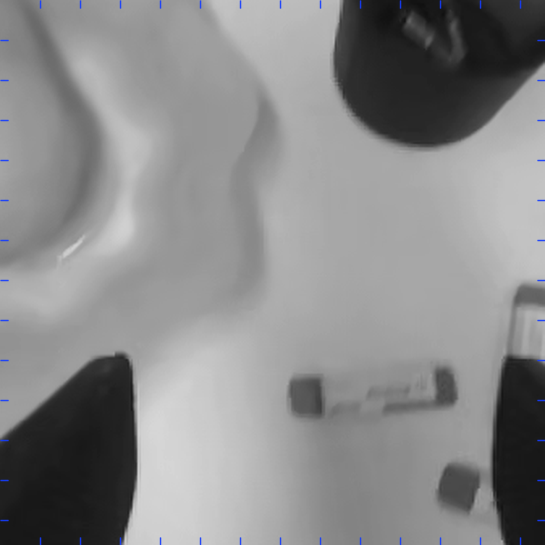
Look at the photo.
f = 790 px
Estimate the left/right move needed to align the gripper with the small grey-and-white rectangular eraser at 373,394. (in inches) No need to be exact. right by 1
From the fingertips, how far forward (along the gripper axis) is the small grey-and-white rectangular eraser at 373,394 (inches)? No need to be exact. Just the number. 7
